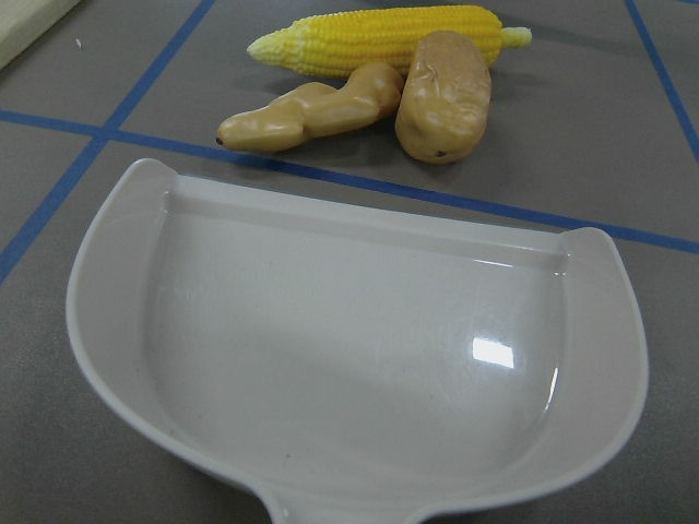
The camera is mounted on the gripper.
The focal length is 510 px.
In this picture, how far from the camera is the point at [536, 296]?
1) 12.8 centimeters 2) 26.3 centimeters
2) 26.3 centimeters
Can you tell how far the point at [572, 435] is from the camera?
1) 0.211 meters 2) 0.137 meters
1) 0.211 meters
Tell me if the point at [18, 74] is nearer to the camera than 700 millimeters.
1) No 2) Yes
2) Yes
